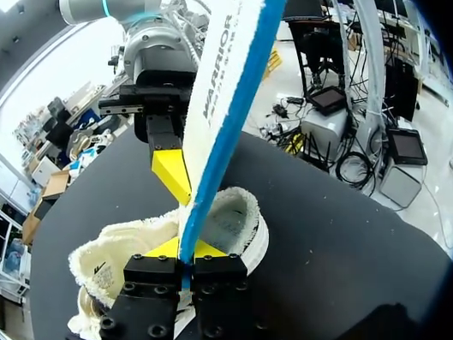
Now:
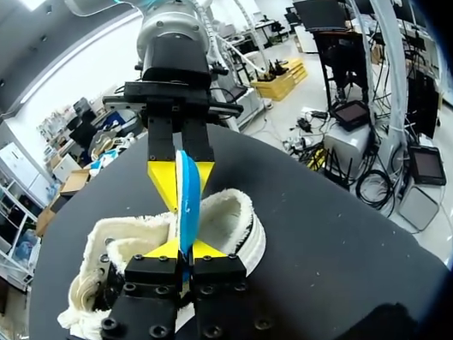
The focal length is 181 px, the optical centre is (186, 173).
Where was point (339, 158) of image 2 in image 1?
[317, 141]
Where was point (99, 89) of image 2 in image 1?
[73, 87]
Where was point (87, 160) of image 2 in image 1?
[66, 161]
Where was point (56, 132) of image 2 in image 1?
[32, 135]
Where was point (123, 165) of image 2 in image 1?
[108, 163]
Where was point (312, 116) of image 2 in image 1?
[288, 101]
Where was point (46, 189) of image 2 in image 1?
[27, 195]
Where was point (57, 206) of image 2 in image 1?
[42, 212]
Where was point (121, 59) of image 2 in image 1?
[93, 55]
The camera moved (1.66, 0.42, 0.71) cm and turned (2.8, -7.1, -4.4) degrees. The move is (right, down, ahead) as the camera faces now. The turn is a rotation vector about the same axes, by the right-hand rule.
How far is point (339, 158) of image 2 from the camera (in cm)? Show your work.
In image 1: (317, 141)
Lens distortion: too large to triangulate
Estimated depth ≈ 68.4 cm
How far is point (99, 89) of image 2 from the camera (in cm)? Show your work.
In image 1: (73, 87)
Lens distortion: too large to triangulate
Estimated depth ≈ 377.3 cm
